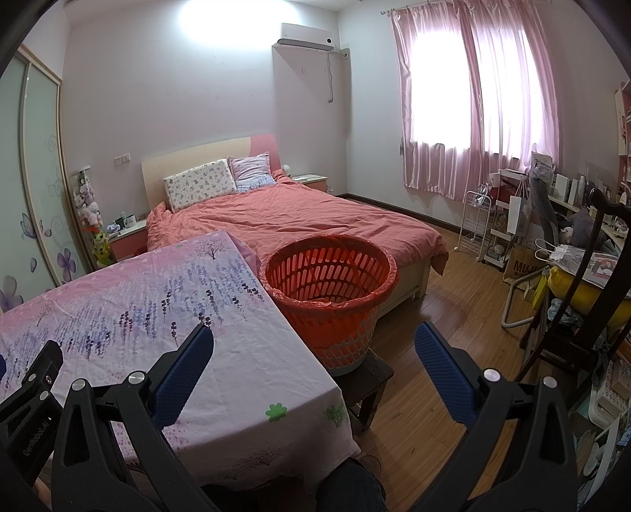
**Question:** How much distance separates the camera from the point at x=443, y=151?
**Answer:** 1.99 m

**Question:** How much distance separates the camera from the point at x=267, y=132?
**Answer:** 2.42 m

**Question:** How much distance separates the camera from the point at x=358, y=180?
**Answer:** 3.15 m

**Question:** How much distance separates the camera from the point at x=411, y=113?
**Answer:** 2.11 m

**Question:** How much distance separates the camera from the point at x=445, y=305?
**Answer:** 1.31 m

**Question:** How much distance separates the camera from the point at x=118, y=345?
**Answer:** 0.27 m

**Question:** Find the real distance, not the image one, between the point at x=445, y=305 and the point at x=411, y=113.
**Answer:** 2.00 m

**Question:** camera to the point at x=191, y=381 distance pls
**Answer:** 0.08 m

